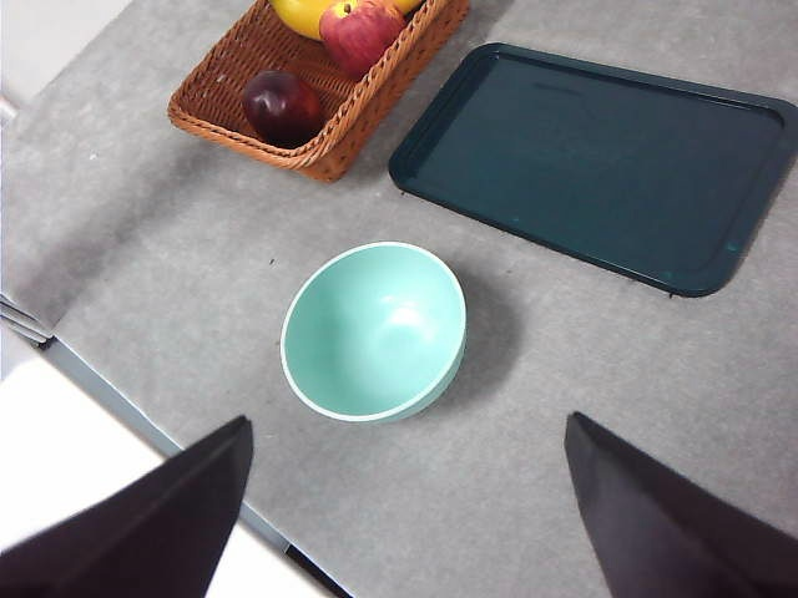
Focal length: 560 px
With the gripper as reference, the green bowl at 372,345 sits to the left.
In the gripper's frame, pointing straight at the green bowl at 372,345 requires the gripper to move down.
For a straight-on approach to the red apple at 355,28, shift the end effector 4.3 centimeters left and 11.1 centimeters up.
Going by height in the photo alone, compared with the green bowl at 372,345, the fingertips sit lower.
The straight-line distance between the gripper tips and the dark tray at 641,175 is 33.5 centimeters.
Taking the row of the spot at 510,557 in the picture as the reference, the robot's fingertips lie above it.
